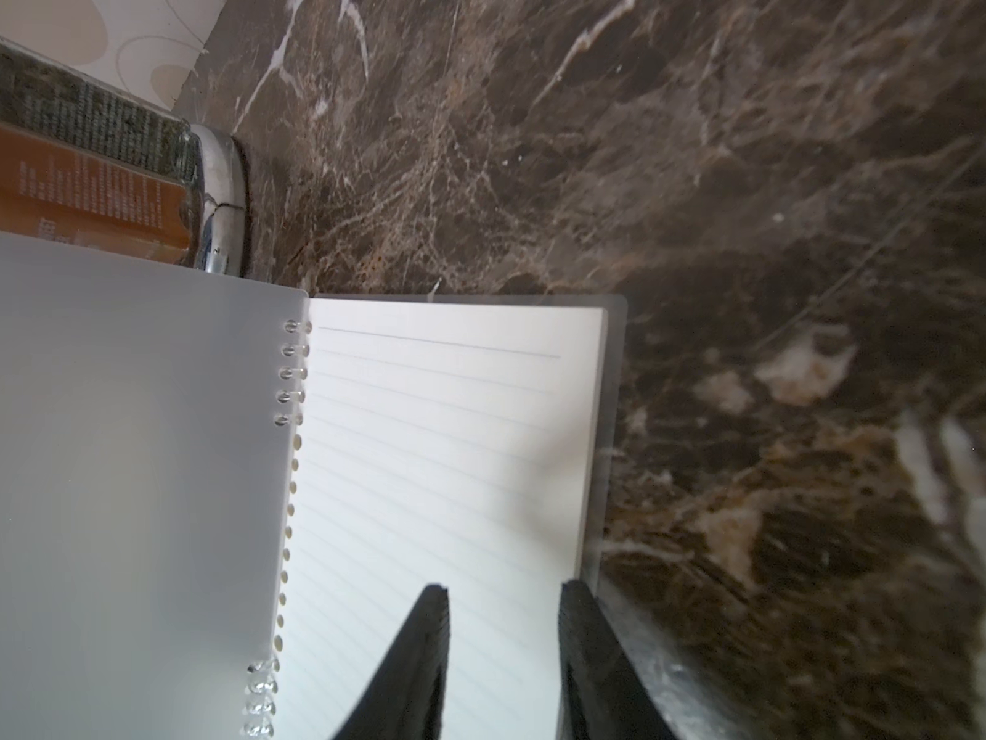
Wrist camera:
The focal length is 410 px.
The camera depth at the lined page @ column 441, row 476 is thirteen centimetres.
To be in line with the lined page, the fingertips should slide two centimetres left.
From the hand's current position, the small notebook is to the left.
